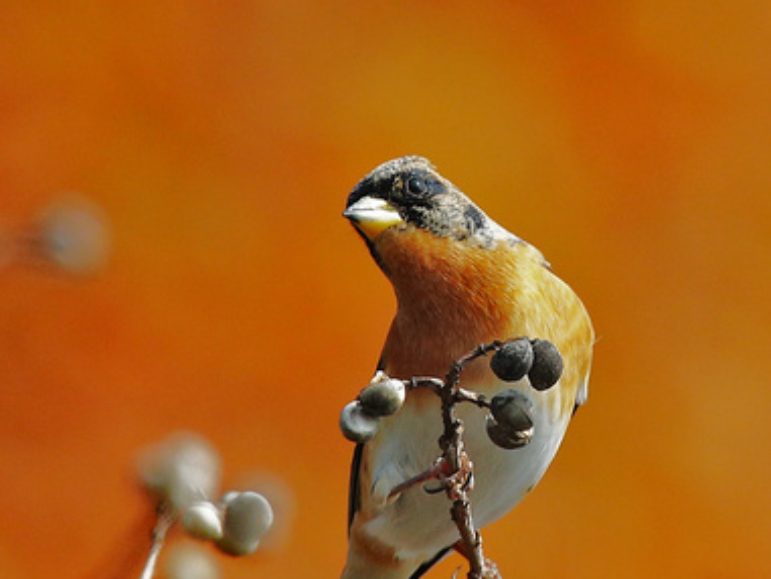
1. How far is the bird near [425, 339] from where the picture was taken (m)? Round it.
The bird near [425, 339] has a depth from the camera of 0.60 m.
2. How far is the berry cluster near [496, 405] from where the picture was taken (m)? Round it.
The berry cluster near [496, 405] has a depth from the camera of 0.44 m.
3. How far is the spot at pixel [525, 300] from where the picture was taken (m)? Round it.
The spot at pixel [525, 300] has a depth from the camera of 0.60 m.
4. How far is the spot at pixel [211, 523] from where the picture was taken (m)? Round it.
The spot at pixel [211, 523] has a depth from the camera of 0.45 m.
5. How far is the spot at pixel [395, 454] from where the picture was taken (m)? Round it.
The spot at pixel [395, 454] has a depth from the camera of 0.63 m.
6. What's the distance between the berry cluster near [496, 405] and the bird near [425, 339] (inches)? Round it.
The estimated distance from the bird near [425, 339] to the berry cluster near [496, 405] is 6 in.
